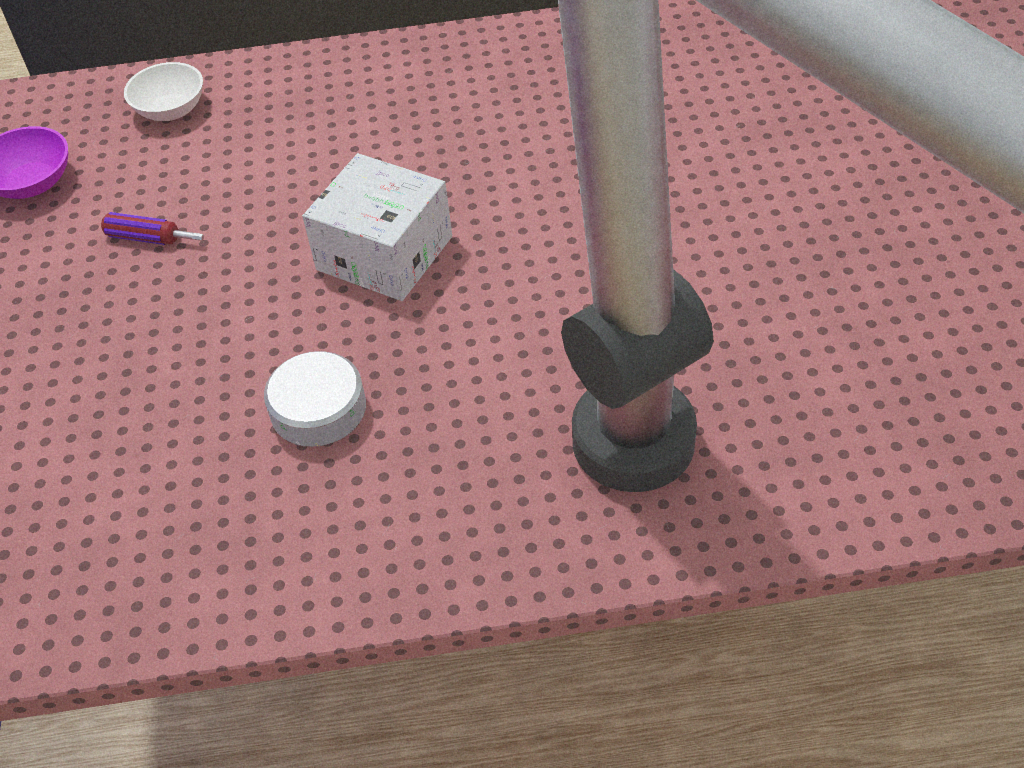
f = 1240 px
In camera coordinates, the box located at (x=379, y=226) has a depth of 1.138 metres.
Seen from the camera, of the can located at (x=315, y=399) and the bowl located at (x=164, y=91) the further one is the bowl.
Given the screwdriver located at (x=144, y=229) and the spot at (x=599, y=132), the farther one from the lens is the screwdriver located at (x=144, y=229).
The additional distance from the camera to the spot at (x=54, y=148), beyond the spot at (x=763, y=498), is 0.308 metres.
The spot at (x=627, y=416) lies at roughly 0.979 metres from the camera.
